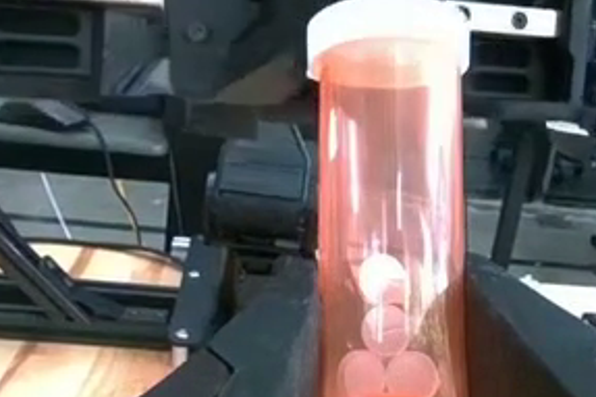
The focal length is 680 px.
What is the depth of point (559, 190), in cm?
366.8
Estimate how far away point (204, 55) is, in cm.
17.8
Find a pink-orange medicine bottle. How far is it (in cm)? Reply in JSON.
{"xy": [389, 38], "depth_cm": 9.9}
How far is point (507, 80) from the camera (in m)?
0.191
